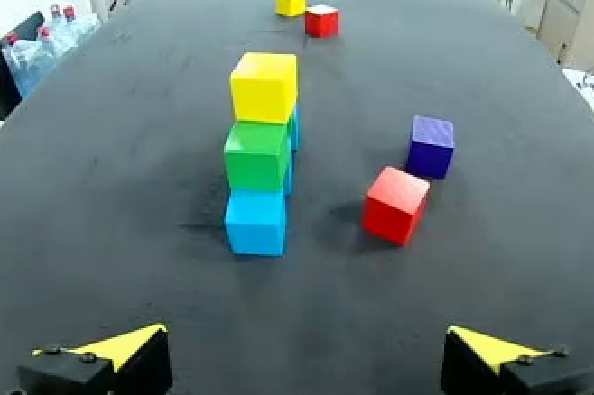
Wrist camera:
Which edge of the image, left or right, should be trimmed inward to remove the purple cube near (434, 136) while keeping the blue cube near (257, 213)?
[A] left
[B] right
[B]
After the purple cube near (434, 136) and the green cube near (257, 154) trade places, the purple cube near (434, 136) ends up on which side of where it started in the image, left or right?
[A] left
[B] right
[A]
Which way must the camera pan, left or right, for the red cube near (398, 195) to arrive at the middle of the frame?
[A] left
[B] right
[B]
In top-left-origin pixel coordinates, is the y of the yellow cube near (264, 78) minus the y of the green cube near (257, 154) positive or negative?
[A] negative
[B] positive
[A]
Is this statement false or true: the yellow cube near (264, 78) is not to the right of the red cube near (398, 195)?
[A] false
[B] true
[B]
